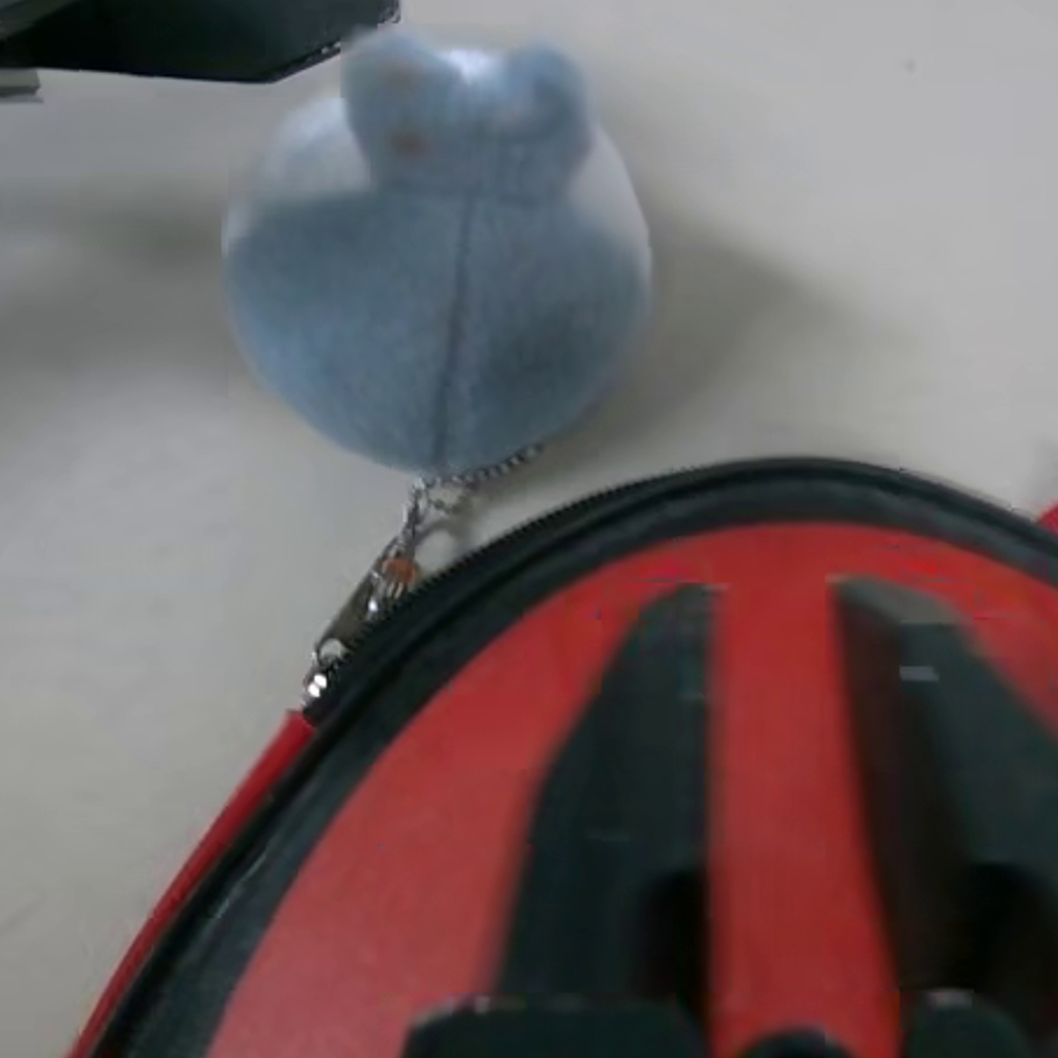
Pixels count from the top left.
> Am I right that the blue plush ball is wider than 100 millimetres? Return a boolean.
false
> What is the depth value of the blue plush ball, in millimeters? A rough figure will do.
roughly 144 millimetres
